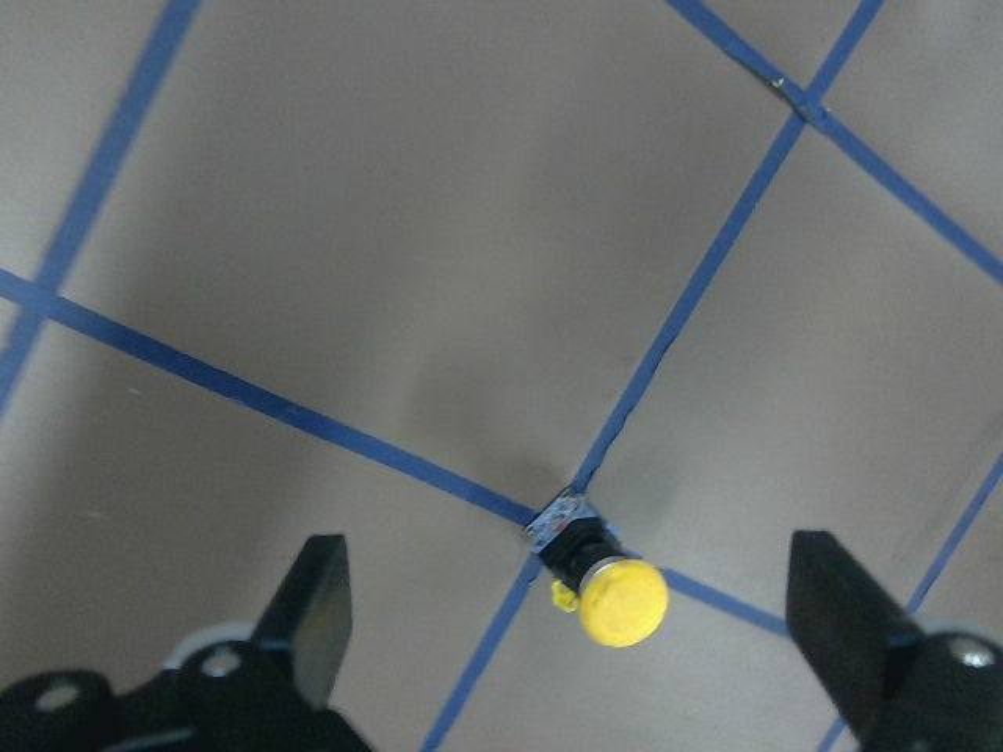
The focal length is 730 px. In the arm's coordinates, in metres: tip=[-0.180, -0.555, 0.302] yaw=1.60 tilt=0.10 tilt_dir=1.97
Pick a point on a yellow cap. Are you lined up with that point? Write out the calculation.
Yellow cap: pixel (624, 599)
Where the gripper would land: (510, 382)
Error right in the picture: about 0.046 m
Error up in the picture: about -0.091 m
Picture right, in the arm's axes = (cos(yaw), sin(yaw)) = (cos(1.60), sin(1.60)) = (-0.029, 1.000)
Picture up, in the arm's axes = (-sin(yaw), cos(yaw)) = (-1.000, -0.029)
Move = error right * picture right + error up * picture up = 0.046 * (-0.029, 1.000) + (-0.091) * (-1.000, -0.029) = (0.090, 0.049) m
New position = tip + move = (-0.180, -0.555) + (0.090, 0.049) = (-0.090, -0.506) m
Length of the move = sqrt(0.090^2 + 0.049^2) = 0.102 m
Lined up (within 0.02 m)? 0.102 >= 0.02, so no
